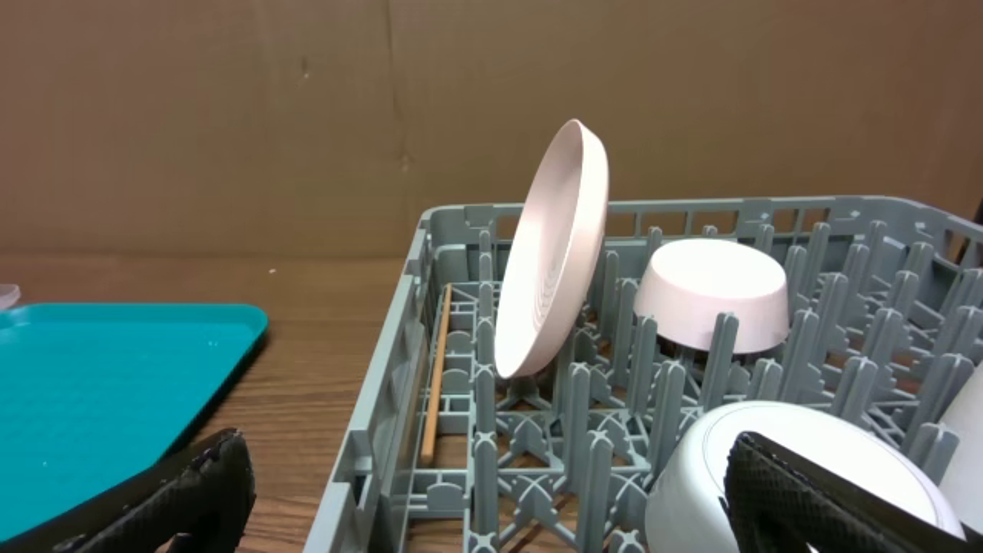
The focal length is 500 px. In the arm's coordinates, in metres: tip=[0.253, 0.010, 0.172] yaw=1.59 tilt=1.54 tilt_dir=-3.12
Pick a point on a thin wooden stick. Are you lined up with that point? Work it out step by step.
Thin wooden stick: at (446, 315)
Spot straight below the gripper: below the picture
Gap right in the picture ~ -0.044 m
Gap up in the picture ~ 0.323 m
Picture right, in the arm's axes = (cos(yaw), sin(yaw)) = (cos(1.59), sin(1.59)) = (-0.019, 1.000)
Picture up, in the arm's axes = (-sin(yaw), cos(yaw)) = (-1.000, -0.019)
Move = gap right * picture right + gap up * picture up = -0.044 * (-0.019, 1.000) + 0.323 * (-1.000, -0.019) = (-0.322, -0.050) m
New position = tip + move = (0.253, 0.010) + (-0.322, -0.050) = (-0.069, -0.040) m
Distance to move = sqrt((-0.322)**2 + (-0.050)**2) = 0.326 m
Lined up (within 0.02 m)? 0.326 >= 0.02, so no
